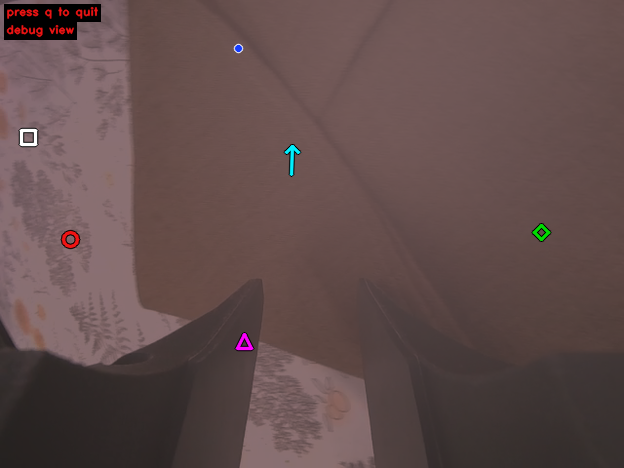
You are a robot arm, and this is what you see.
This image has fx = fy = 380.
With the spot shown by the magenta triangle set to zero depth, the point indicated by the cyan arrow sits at 6.4cm.
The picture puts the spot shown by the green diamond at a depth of 12.7cm.
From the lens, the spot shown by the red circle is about 32.2cm away.
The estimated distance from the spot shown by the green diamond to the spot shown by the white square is 39.9cm.
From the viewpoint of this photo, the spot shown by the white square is 33.6cm away.
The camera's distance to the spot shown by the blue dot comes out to 17.8cm.
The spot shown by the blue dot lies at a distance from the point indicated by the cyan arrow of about 5.4cm.
